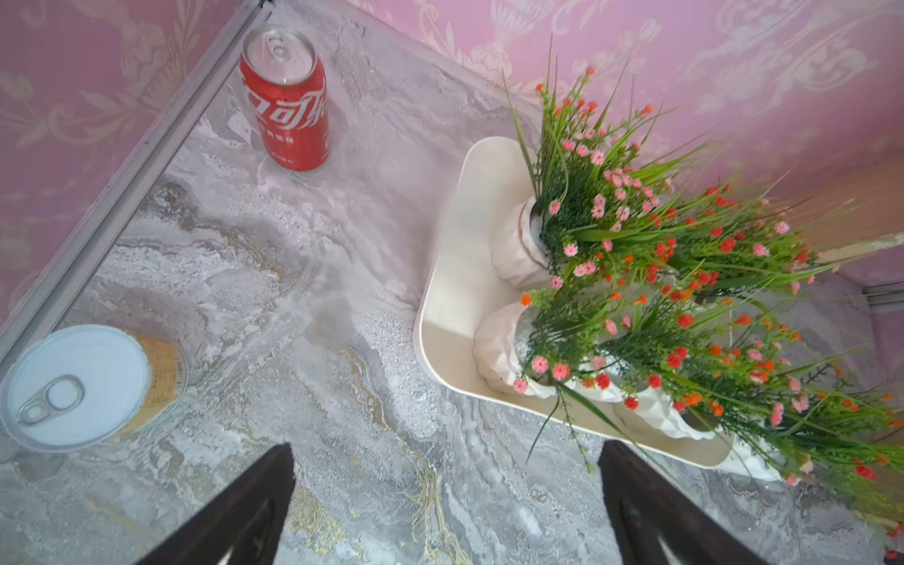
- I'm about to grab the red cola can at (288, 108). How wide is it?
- 6.2 cm
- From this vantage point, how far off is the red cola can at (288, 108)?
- 25.9 cm
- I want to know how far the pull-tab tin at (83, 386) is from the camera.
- 20.8 cm
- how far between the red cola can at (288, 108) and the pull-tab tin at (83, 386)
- 23.1 cm
